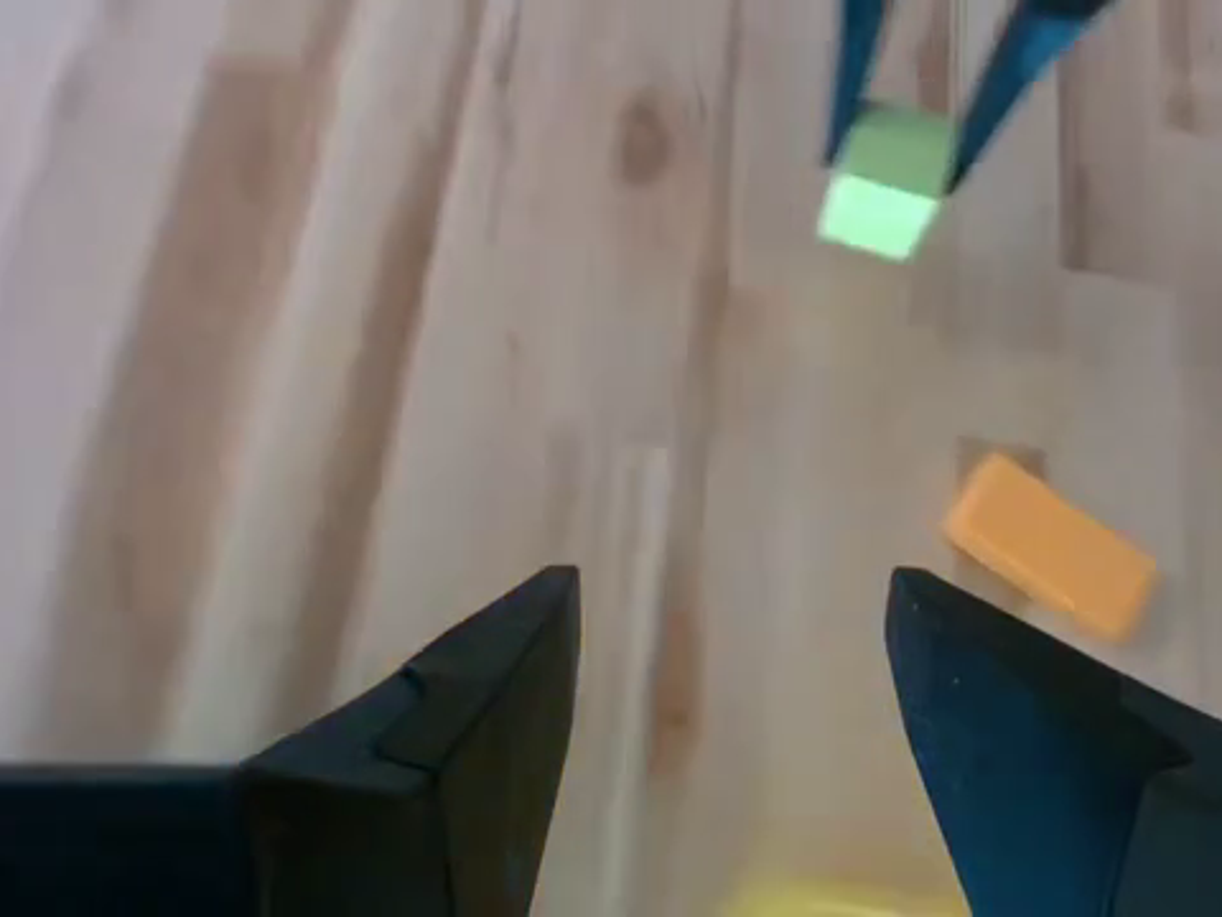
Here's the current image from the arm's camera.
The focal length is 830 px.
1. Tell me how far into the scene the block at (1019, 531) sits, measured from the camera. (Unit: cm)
I'd estimate 25.9 centimetres.
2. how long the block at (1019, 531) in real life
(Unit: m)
I'd say 0.067 metres.
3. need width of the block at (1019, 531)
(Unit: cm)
Maybe 3.1 centimetres.
